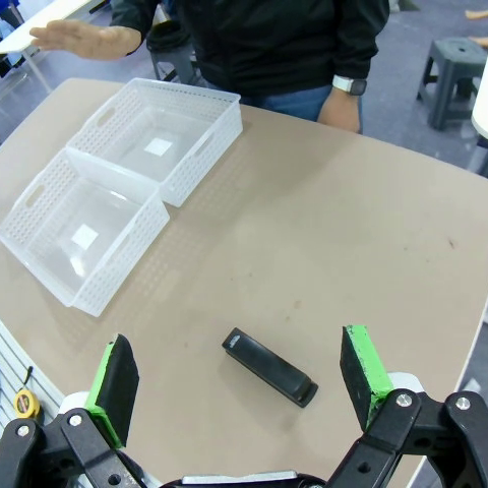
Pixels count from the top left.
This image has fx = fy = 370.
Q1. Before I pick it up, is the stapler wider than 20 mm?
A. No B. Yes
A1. B

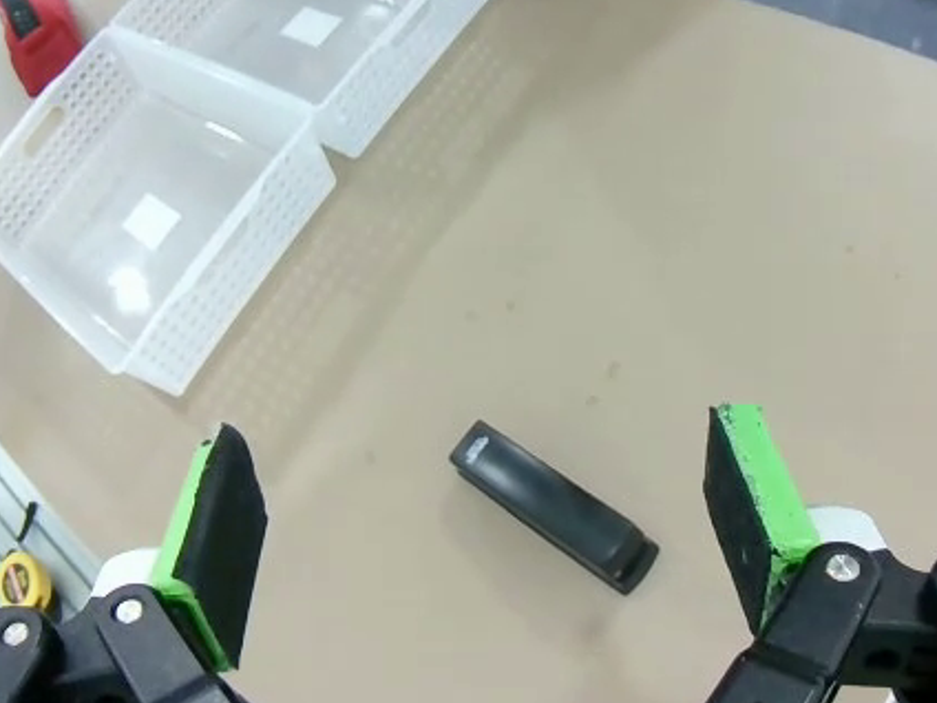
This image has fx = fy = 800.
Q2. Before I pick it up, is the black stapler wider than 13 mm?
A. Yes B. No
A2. A

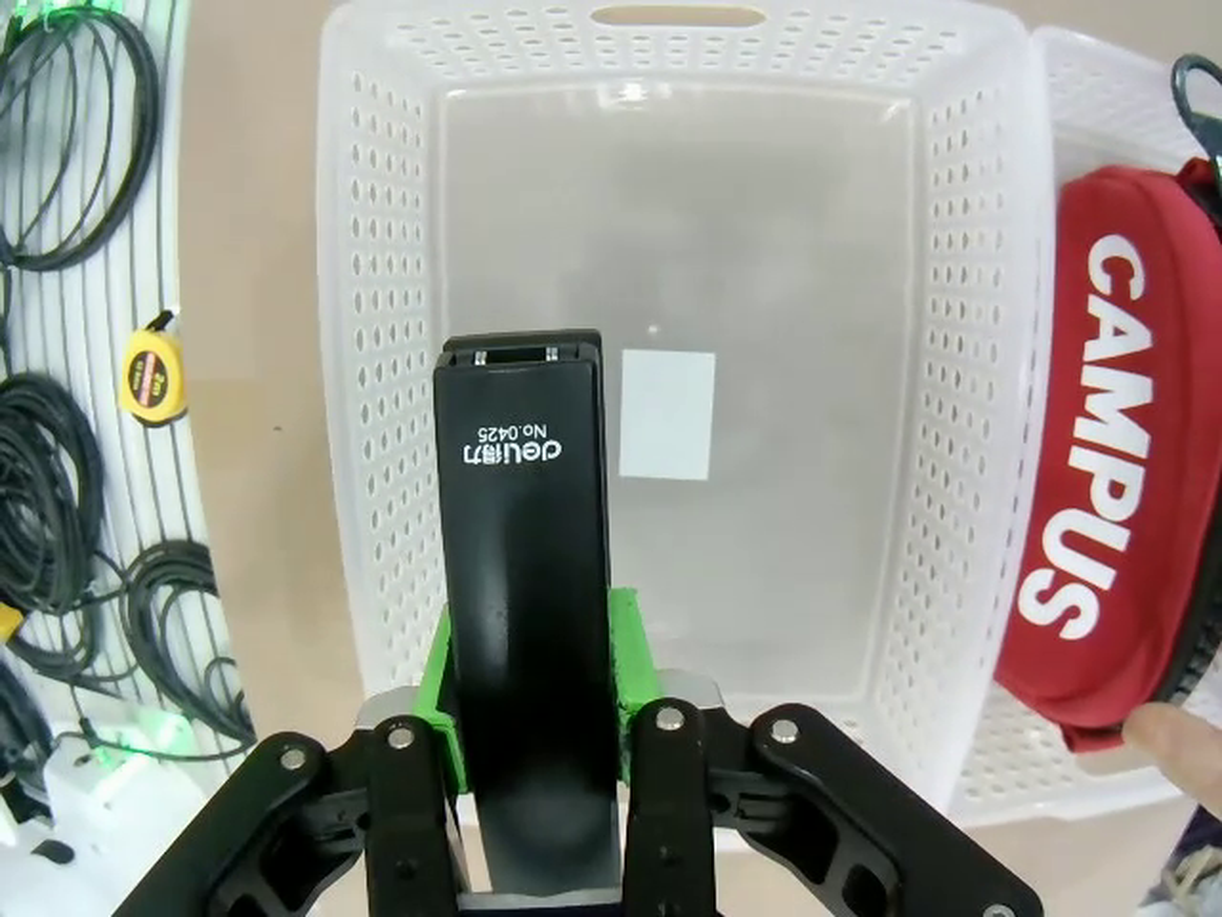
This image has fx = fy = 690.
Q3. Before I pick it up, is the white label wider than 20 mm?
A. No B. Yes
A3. B

